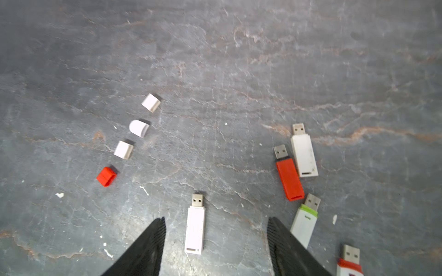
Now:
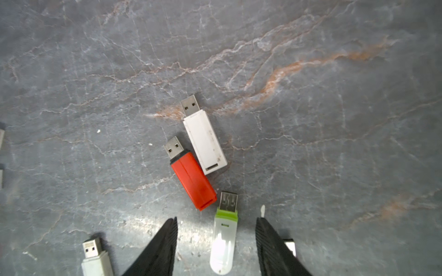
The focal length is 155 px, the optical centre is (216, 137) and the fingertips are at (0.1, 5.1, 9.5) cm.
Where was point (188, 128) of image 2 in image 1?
[295, 142]
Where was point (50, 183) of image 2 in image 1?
[179, 145]
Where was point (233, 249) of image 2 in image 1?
[309, 238]
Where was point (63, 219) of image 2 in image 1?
[179, 173]
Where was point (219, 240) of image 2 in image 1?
[300, 227]
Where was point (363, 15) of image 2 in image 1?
[428, 113]
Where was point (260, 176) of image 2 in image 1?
[337, 193]
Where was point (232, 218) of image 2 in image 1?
[314, 214]
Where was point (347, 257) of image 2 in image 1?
out of view
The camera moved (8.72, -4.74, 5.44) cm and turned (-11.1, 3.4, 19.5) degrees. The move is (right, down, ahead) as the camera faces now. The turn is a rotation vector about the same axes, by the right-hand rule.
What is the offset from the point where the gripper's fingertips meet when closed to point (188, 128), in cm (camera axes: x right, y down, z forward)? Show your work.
Match in image 1: (295, 142)
Lens distortion: small
Corrected for the turn = (295, 142) rotated by (11.1, -3.4, -19.5) degrees = (278, 87)
Shift in x = 278 - 188 = 90 px
Pixels from centre = 278 - 216 = 62 px
Depth = (focal length * move right - pixels from centre * move ahead) / shift = (155 * 8.72 - 62 * 5.44) / 90 = (1351.6 - 337.28) / 90 = 1014.32 / 90 = 11.3 cm
Right of the camera = (x - centre x) * depth / focal length = (188 - 216) * 11.3 / 155 = -2.0 cm
Down from the camera = (y - centre y) * depth / focal length = (128 - 137) * 11.3 / 155 = -0.7 cm
From the fingertips = (right, down, depth) - fingertips = (-2.0, -0.7, 11.3) - (0.1, 5.1, 9.5) = (-2.1, -5.8, 1.8) cm
Is that point where the fingertips would close? no
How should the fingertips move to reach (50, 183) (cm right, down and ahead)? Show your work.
Match in image 1: (179, 145)
Lens distortion: small
Corrected for the turn = (179, 145) rotated by (11.1, -3.4, -19.5) degrees = (169, 129)
Shift in x = 169 - 50 = 119 px
Pixels from centre = 169 - 216 = -47 px
Depth = (focal length * move right - pixels from centre * move ahead) / shift = (155 * 8.72 - (-47) * 5.44) / 119 = (1351.6 - (-255.68)) / 119 = 1607.28 / 119 = 13.5 cm
Right of the camera: about -14.5 cm
Down from the camera: about 3.8 cm
From the fingertips = (right, down, depth) - fingertips = (-14.5, 3.8, 13.5) - (0.1, 5.1, 9.5) = (-14.6, -1.3, 4.0) cm
Is that point where the fingertips would close? no
